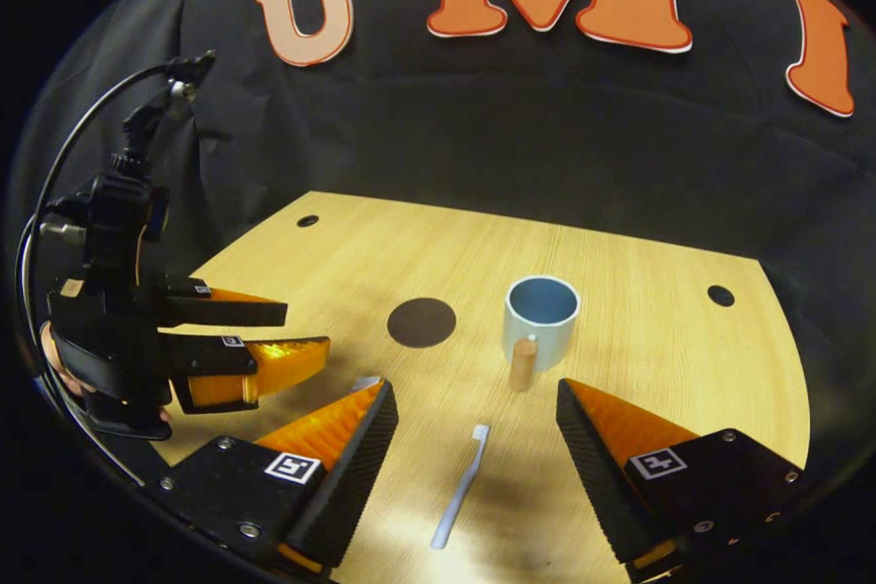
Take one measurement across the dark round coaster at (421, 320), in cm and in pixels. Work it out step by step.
Real size ≈ 8.3 cm
Edges: (387, 322), (455, 322)
Size in the image = 455 - 387 = 68 px
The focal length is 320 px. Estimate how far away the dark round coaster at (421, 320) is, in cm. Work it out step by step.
Depth = focal length * real size / size in the image = 320 * 8.3 / 68 = 39.1 cm
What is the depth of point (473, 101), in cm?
45.6
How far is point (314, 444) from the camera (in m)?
0.080
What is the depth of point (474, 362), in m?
0.321
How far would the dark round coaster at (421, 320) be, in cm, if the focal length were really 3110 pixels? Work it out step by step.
Depth = focal length * real size / size in the image = 3110 * 8.3 / 68 = 379.6 cm
